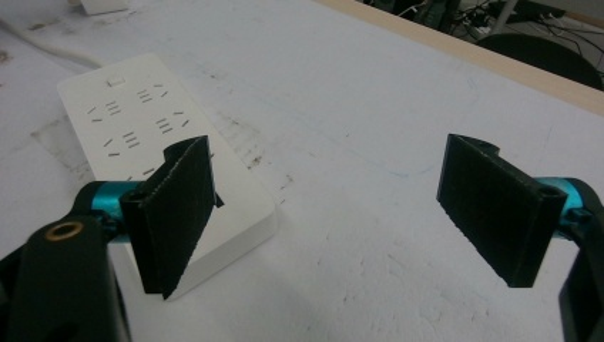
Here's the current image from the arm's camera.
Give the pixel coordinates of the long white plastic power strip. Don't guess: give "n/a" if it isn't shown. (141,118)
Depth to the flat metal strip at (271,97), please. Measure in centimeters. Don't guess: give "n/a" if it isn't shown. n/a
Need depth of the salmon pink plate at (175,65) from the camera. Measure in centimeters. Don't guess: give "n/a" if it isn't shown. n/a
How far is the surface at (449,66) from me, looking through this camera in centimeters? ~34.4 cm
